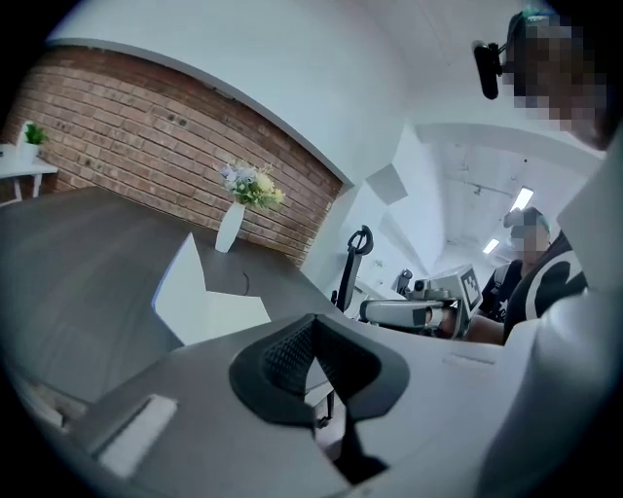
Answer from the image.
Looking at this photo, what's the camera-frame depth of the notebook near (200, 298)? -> Estimated at 262 mm.
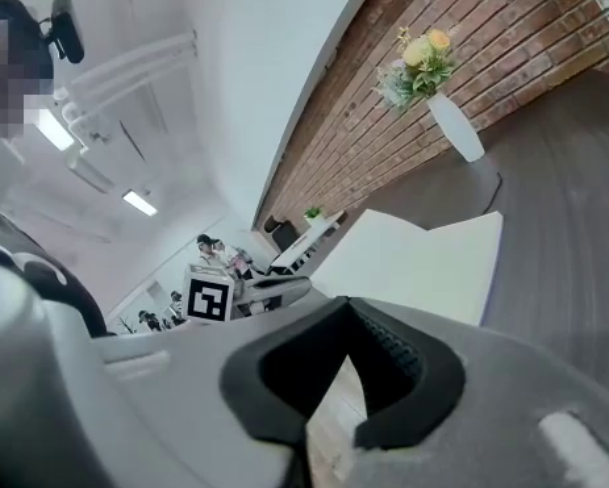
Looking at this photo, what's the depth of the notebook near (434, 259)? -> Estimated at 267 mm.
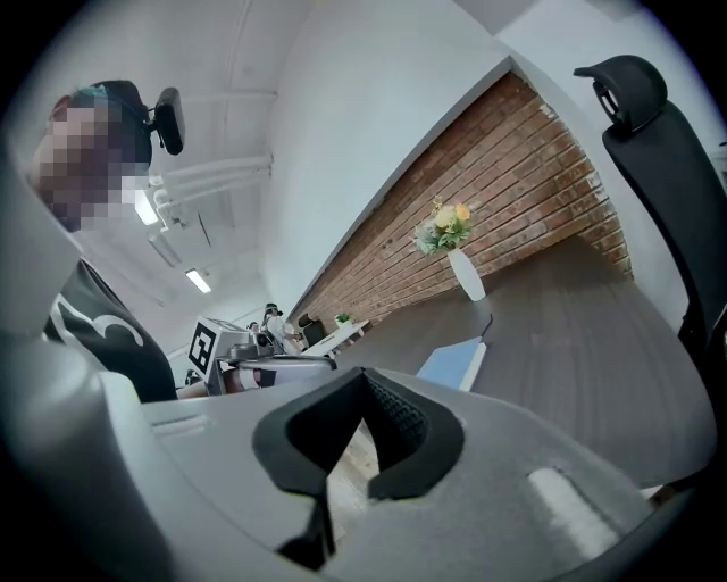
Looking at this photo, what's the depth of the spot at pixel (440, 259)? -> Estimated at 890 mm.
